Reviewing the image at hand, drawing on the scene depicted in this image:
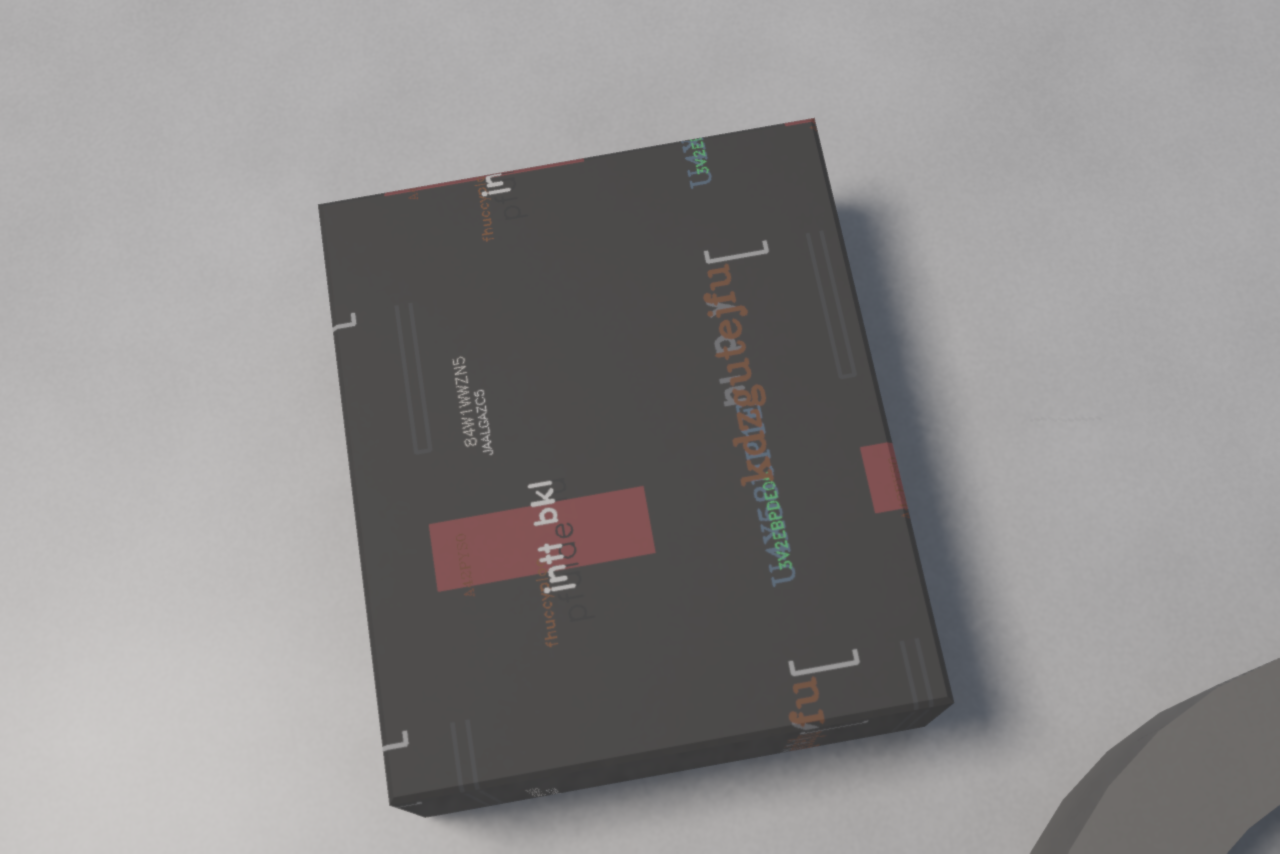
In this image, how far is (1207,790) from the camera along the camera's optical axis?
179mm

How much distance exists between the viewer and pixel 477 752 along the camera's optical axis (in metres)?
0.181

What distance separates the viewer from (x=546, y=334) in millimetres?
197

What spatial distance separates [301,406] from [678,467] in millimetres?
65

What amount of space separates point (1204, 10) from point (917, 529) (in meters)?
0.099

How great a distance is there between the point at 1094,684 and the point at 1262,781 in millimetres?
31

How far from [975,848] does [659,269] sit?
88mm

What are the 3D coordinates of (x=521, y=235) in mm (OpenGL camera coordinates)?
(-16, 26, -202)

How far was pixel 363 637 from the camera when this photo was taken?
0.213m

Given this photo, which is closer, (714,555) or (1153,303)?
(714,555)

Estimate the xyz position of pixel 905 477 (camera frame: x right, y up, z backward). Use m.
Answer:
(0.039, -0.007, -0.217)

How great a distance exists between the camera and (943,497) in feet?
0.709

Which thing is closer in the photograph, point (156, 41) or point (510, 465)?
point (510, 465)

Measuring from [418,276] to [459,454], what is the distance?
0.085 feet

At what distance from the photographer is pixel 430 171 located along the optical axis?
0.772ft

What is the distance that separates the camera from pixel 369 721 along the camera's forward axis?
0.686 feet

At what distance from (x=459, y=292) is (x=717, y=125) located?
0.194 feet

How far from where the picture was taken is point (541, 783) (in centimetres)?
18.7

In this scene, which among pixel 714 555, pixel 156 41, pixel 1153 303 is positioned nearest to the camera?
pixel 714 555

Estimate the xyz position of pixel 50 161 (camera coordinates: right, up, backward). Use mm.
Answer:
(-94, 42, -238)

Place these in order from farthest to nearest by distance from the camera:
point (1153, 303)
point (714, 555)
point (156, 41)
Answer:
point (156, 41)
point (1153, 303)
point (714, 555)

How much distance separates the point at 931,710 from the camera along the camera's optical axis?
18.6 centimetres
